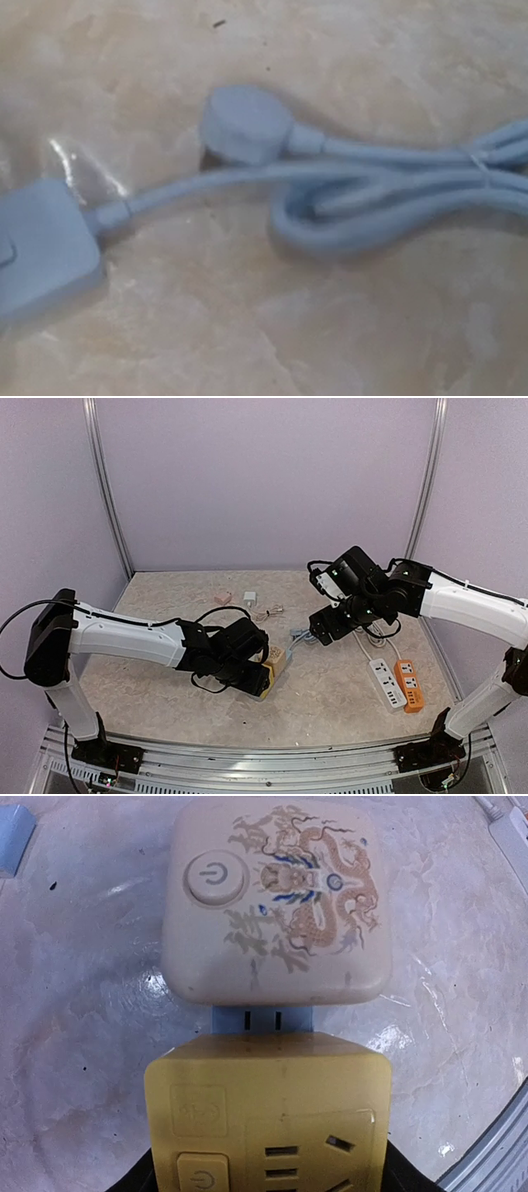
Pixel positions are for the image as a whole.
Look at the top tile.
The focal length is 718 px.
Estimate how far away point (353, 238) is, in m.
0.289
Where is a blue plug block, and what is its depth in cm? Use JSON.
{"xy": [27, 248], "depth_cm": 26.6}
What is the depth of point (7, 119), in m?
0.307
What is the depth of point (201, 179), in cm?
29.8
